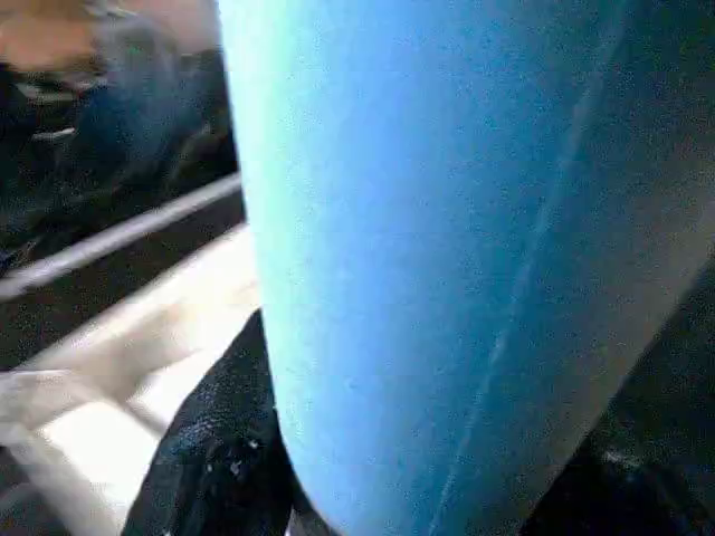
What distance is the point at (686,408) from the camera at?
A: 284 mm
B: 461 mm
A
